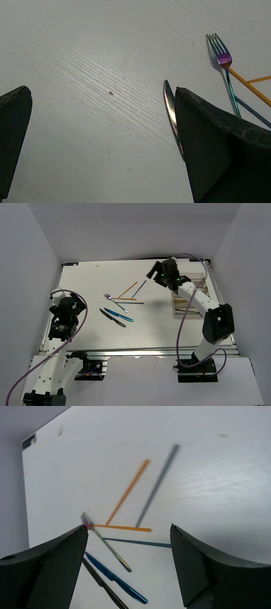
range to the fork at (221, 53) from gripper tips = 310 millimeters.
